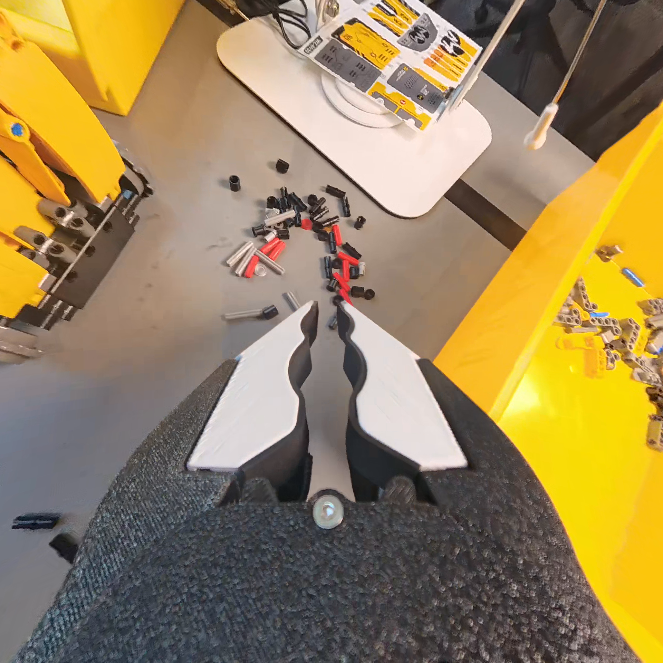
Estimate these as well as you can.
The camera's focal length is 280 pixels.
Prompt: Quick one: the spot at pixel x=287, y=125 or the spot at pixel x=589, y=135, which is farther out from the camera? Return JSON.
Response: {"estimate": "spot at pixel x=589, y=135"}

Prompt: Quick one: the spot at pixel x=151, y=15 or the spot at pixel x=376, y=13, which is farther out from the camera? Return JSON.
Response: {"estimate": "spot at pixel x=376, y=13"}

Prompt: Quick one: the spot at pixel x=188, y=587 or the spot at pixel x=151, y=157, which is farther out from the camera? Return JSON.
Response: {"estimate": "spot at pixel x=151, y=157"}

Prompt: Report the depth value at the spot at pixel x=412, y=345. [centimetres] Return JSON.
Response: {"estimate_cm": 20.3}

